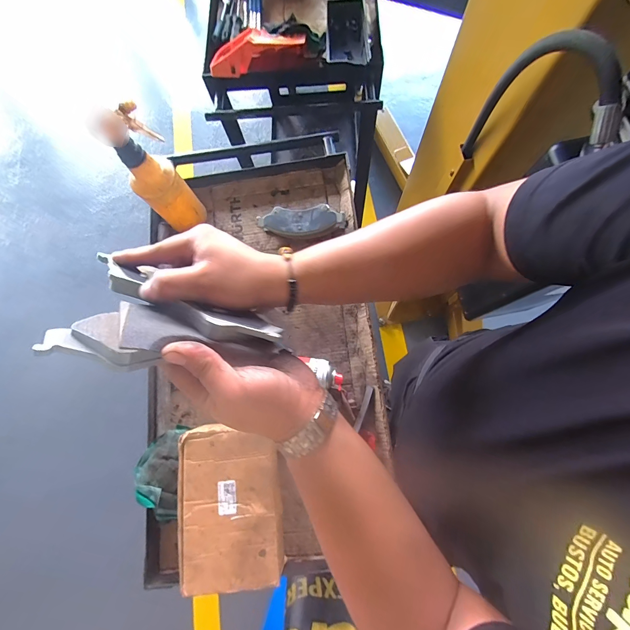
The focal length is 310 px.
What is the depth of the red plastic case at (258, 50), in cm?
74.6
